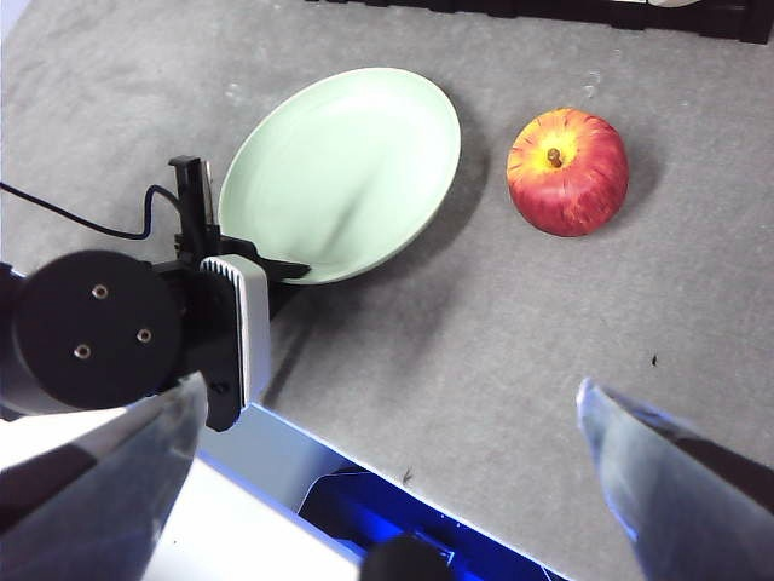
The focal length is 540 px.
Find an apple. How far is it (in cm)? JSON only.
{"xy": [567, 170], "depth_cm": 30.8}
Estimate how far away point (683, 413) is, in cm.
30.0
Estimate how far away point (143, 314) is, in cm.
23.6
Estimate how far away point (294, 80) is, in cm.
50.7
